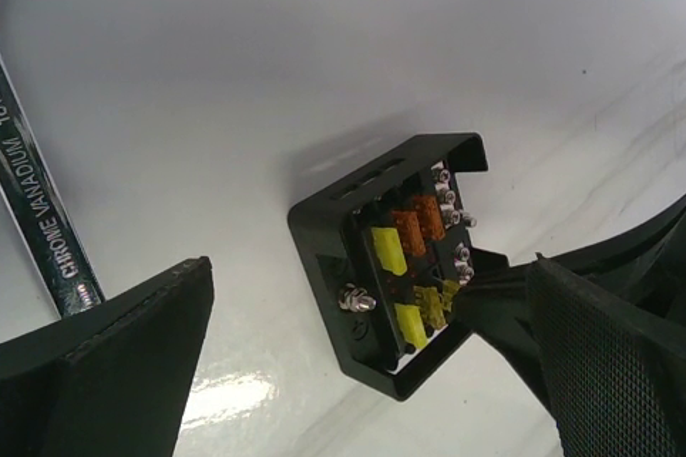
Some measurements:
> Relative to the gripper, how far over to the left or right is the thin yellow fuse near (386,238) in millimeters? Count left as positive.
-13
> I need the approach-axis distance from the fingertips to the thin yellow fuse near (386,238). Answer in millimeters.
42
